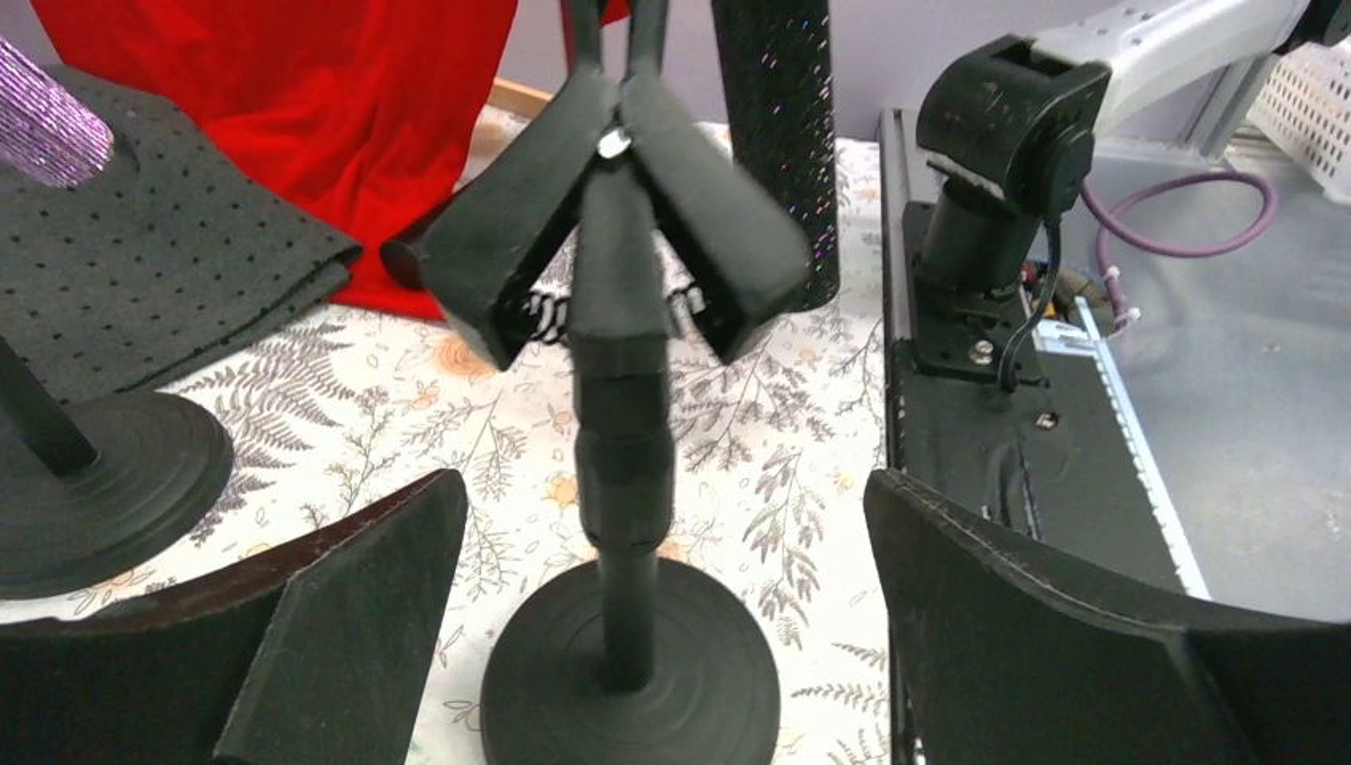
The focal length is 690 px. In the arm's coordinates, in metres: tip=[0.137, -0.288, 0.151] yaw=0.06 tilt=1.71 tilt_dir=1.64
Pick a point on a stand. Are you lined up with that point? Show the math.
Stand: pixel (115, 466)
Spot straight below the gripper: (668, 475)
Offset right in the picture ≈ -0.248 m
Offset up in the picture ≈ 0.104 m
Picture right, in the arm's axes = (cos(yaw), sin(yaw)) = (cos(0.06), sin(0.06)) = (0.998, 0.060)
Picture up, in the arm's axes = (-sin(yaw), cos(yaw)) = (-0.060, 0.998)
Move = offset right × picture right + offset up × picture up = -0.248 × (0.998, 0.060) + 0.104 × (-0.060, 0.998) = (-0.254, 0.089) m
Goal = tip + move = (0.137, -0.288) + (-0.254, 0.089) = (-0.117, -0.199) m
Length of the move = √((-0.254)² + 0.089²) = 0.269 m
Lined up (within 0.02 m)? 0.269 ≥ 0.02, so no
